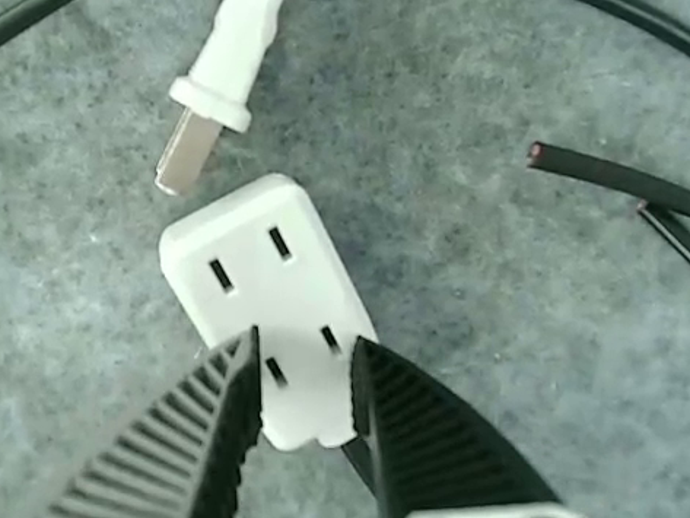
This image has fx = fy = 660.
> What's the depth to pixel column 417, row 330, in meters?
The image puts pixel column 417, row 330 at a depth of 0.126 metres.
> Please tell me the depth of pixel column 162, row 162 as seen from the camera. Answer in meters.
The camera sees pixel column 162, row 162 at a depth of 0.102 metres.
> What distance separates pixel column 562, row 397 from the camera, in meters?
The image puts pixel column 562, row 397 at a depth of 0.134 metres.
> Can you tell how far pixel column 61, row 180 is from the camera, in meters?
From where the picture was taken, pixel column 61, row 180 is about 0.110 metres away.
> How far is pixel column 247, row 184 from where the picture was taken, in meters?
The depth of pixel column 247, row 184 is 0.113 metres.
